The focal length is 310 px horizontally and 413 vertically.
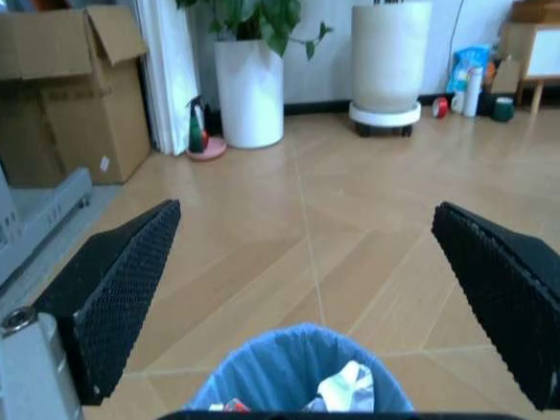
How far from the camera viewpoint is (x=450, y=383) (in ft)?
2.062

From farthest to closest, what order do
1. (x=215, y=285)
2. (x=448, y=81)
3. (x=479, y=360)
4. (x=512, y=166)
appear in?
1. (x=448, y=81)
2. (x=512, y=166)
3. (x=215, y=285)
4. (x=479, y=360)

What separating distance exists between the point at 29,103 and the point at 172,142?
1.951 ft

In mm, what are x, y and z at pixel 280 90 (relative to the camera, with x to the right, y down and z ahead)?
(1, -484, 1678)

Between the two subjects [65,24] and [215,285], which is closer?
[215,285]

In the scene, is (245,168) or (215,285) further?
(245,168)

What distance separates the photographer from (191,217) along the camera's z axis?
45.80 inches

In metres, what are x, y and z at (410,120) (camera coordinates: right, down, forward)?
(0.693, -0.357, 1.643)

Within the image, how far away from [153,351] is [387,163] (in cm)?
114.6

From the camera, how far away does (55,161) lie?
1.377 m

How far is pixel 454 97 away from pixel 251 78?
4.547 feet

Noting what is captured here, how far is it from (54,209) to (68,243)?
10.1cm

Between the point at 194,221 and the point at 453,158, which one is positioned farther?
the point at 453,158

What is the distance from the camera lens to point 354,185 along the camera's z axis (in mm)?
1292

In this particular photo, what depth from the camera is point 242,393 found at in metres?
0.415

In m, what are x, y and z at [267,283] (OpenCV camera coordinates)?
(-0.037, 0.154, 0.874)

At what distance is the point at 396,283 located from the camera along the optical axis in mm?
846

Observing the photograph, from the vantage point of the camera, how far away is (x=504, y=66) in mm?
1792

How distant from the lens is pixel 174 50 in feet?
4.979

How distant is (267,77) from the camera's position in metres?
1.582

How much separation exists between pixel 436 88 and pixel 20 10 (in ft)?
7.763

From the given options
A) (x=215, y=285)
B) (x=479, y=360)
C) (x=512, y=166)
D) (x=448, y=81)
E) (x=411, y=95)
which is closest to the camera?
(x=479, y=360)

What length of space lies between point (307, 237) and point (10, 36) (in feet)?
4.044
